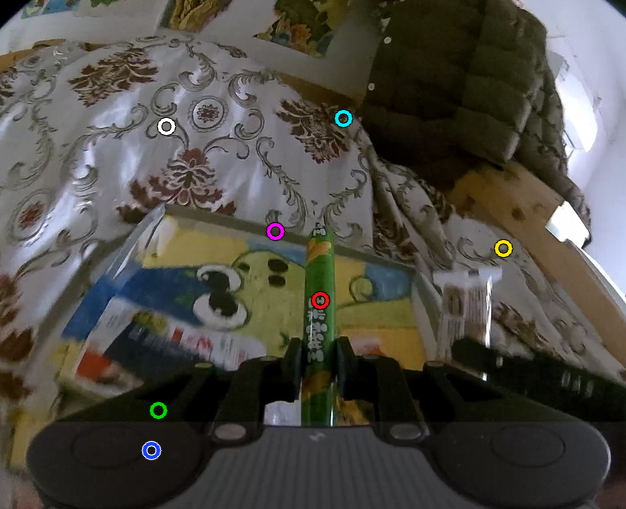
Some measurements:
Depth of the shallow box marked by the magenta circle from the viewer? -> In camera coordinates, the shallow box marked by the magenta circle has a depth of 0.378 metres.
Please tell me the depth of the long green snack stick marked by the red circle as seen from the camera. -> The range from the camera to the long green snack stick marked by the red circle is 0.148 metres.
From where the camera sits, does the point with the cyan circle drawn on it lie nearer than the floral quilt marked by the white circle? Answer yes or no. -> no
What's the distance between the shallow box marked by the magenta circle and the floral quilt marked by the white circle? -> The direct distance between the shallow box marked by the magenta circle and the floral quilt marked by the white circle works out to 0.236 metres.
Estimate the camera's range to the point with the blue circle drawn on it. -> The camera sees the point with the blue circle drawn on it at a depth of 0.046 metres.
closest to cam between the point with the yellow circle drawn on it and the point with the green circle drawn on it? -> Comparing the point with the yellow circle drawn on it with the point with the green circle drawn on it, the nearer to the camera is the point with the green circle drawn on it.
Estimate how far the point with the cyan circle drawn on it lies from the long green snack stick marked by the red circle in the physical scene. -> In the real scene, the long green snack stick marked by the red circle and the point with the cyan circle drawn on it are separated by 0.705 metres, point to point.
